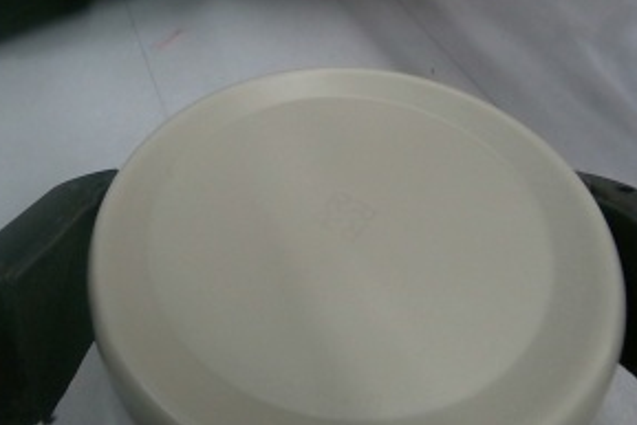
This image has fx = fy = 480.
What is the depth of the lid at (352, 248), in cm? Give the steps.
Actual span: about 7.4 cm
Opposite edges: (91, 248), (613, 248)
Span in the image = 613 - 91 = 522 px
Distance = focal length * actual span / span in the image = 480 * 7.4 / 522 = 6.8 cm
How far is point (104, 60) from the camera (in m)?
0.165
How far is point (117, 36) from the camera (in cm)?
17.2
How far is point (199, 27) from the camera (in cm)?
17.3
